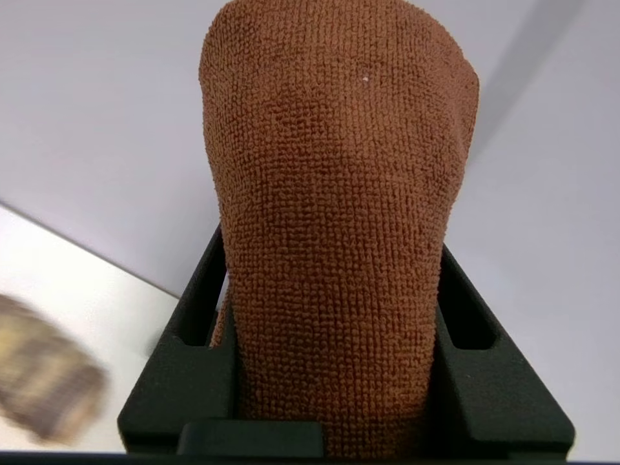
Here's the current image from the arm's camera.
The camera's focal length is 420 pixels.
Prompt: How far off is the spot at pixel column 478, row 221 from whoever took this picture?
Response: 9.2 inches

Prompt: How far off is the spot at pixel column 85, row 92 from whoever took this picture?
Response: 11.7 inches

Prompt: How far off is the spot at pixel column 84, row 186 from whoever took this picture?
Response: 15.3 inches

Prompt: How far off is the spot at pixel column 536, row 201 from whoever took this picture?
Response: 8.4 inches

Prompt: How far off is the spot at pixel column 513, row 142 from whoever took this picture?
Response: 7.8 inches

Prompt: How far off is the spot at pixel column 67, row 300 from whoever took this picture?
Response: 16.2 inches

